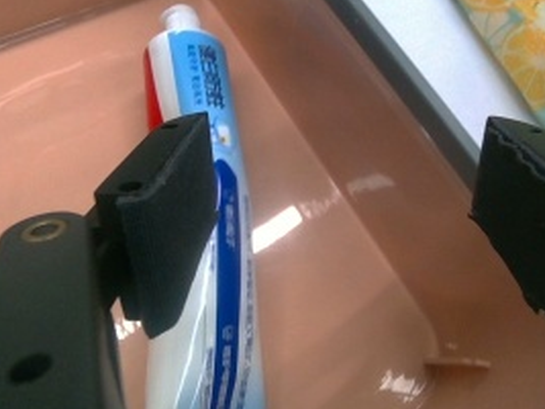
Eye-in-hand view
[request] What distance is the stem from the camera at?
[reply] Not in view
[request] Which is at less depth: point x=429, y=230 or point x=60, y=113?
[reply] Point x=429, y=230
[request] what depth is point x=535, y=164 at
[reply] ~82 mm
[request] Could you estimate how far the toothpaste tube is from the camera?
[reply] ~155 mm
